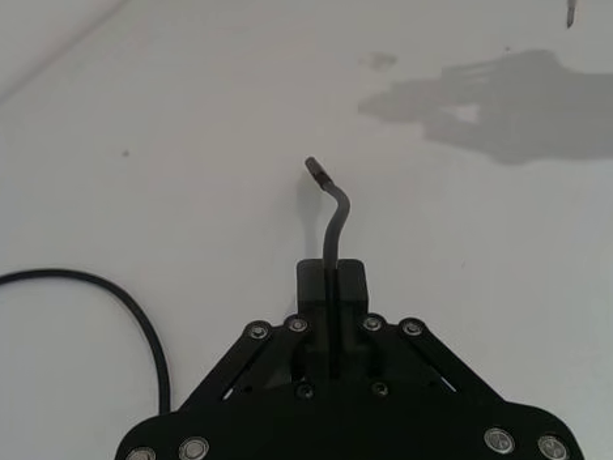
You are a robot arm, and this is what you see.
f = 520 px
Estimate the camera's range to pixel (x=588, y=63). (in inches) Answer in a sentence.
Pixel (x=588, y=63) lies at roughly 12.4 in from the camera.
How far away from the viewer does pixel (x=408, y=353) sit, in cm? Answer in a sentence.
The estimated depth of pixel (x=408, y=353) from the camera is 13.7 cm.
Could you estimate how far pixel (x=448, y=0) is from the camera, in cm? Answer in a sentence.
Looking through the camera, pixel (x=448, y=0) is about 39.3 cm away.
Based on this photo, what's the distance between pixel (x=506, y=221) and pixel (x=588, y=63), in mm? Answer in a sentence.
The direct distance between pixel (x=506, y=221) and pixel (x=588, y=63) works out to 140 mm.
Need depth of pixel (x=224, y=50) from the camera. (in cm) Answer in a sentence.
Looking through the camera, pixel (x=224, y=50) is about 40.5 cm away.
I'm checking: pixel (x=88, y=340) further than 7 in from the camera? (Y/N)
Y
